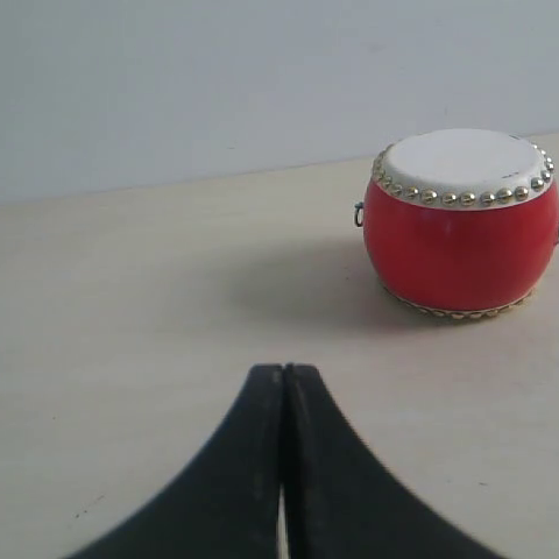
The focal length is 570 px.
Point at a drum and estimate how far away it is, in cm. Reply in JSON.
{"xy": [457, 214], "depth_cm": 36.6}
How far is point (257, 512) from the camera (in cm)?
6.7
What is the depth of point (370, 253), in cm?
43.4
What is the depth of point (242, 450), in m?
0.08
